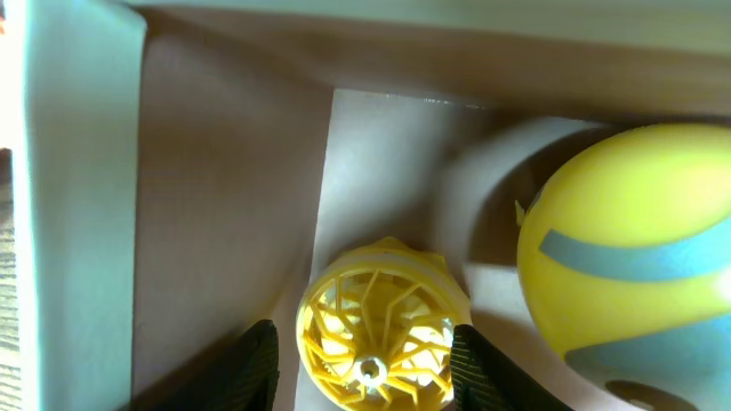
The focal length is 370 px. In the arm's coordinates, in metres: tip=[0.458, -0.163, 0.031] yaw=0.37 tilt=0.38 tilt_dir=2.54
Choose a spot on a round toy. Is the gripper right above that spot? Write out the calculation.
Round toy: pixel (625, 241)
Spot straight below the gripper: (366, 330)
Error right in the image ≈ 0.054 m
Error up in the image ≈ 0.031 m
Image right, in the arm's axes = (cos(yaw), sin(yaw)) = (cos(0.37), sin(0.37)) = (0.932, 0.362)
Image up, in the arm's axes = (-sin(yaw), cos(yaw)) = (-0.362, 0.932)
Move = error right * image right + error up * image up = 0.054 * (0.932, 0.362) + 0.031 * (-0.362, 0.932) = (0.039, 0.048) m
Goal = tip + move = (0.458, -0.163) + (0.039, 0.048) = (0.497, -0.115) m
Length of the move = sqrt(0.039^2 + 0.048^2) = 0.062 m
Lined up (within 0.02 m)? 0.062 >= 0.02, so no
